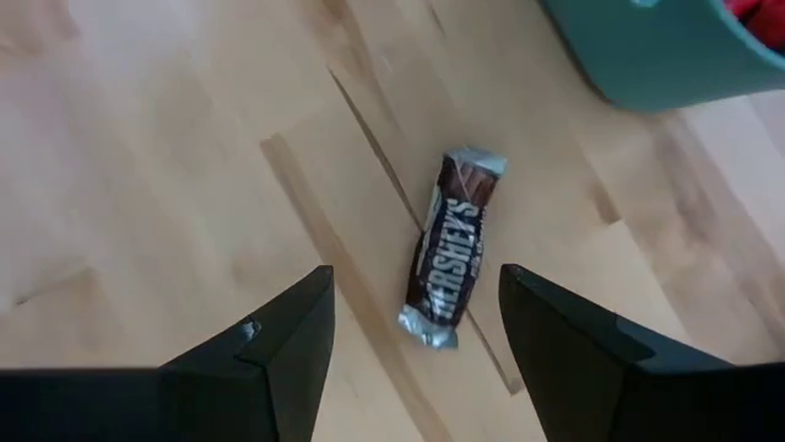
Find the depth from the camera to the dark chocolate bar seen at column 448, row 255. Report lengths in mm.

167 mm, roughly.

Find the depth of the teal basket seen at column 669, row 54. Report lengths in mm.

135 mm, roughly.

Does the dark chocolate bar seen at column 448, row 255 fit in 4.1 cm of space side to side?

yes

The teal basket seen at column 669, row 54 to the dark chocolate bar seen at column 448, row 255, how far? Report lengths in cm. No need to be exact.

That's roughly 11 cm.

